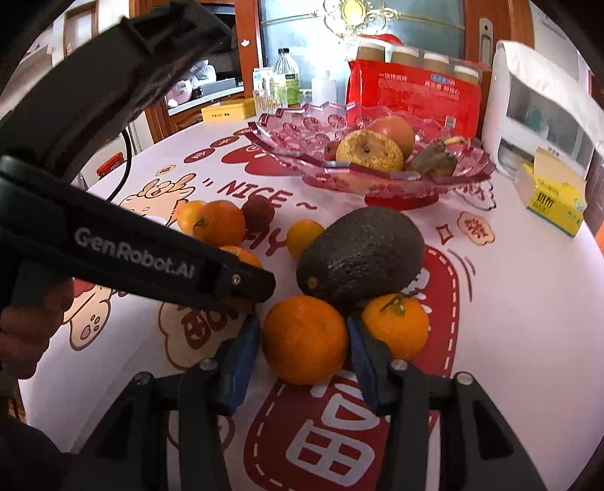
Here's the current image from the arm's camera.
Q: I need the width of the avocado near (370, 254). In cm, please. Return JSON.
A: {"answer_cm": 5.0}
Q: As seen in the photo, which lies farther from the camera: the pink fruit bowl near (296, 137) or the avocado near (370, 254)? Return JSON.
A: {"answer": "pink fruit bowl"}
Q: Checking: how far is the avocado near (370, 254) from the pink fruit bowl near (296, 137)? In cm, please. Return JSON.
A: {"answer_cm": 23.1}
